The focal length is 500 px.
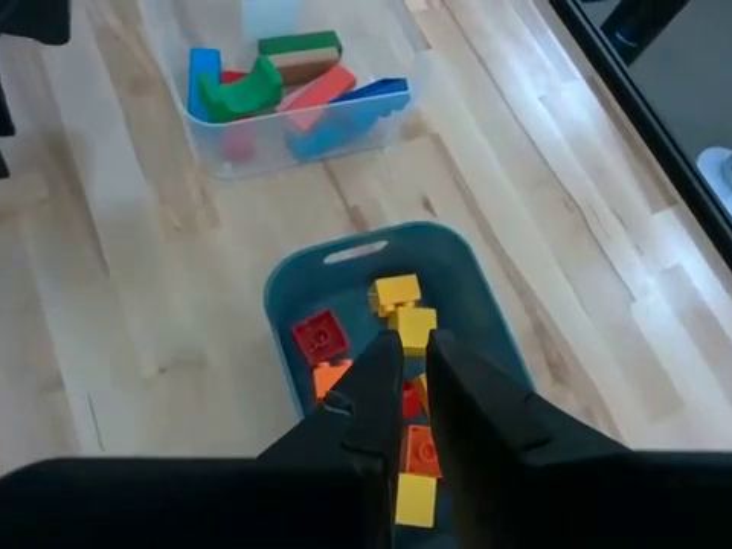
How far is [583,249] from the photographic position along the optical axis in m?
0.462

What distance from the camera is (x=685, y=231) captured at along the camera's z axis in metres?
0.498

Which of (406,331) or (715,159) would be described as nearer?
(406,331)

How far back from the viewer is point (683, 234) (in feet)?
1.626

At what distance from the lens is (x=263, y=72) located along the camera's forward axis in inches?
15.64

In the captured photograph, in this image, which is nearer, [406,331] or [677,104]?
[406,331]

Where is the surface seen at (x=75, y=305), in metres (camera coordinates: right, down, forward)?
(-0.202, 0.022, 0.348)

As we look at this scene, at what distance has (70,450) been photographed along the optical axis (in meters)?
0.316

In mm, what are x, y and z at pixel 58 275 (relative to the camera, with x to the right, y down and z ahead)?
(-217, 1, 353)

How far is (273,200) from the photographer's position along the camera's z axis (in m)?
0.411

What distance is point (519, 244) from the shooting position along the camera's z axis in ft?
1.468

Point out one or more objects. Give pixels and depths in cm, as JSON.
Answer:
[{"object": "teal tray", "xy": [470, 267], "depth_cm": 34.2}]

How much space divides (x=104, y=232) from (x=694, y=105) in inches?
87.81

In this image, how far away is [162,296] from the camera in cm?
36.3

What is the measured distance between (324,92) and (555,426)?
1.318 ft

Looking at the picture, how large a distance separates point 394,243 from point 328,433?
29.1cm

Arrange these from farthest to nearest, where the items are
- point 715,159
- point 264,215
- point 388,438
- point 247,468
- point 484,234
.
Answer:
1. point 715,159
2. point 484,234
3. point 264,215
4. point 388,438
5. point 247,468

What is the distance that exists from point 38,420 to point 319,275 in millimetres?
201
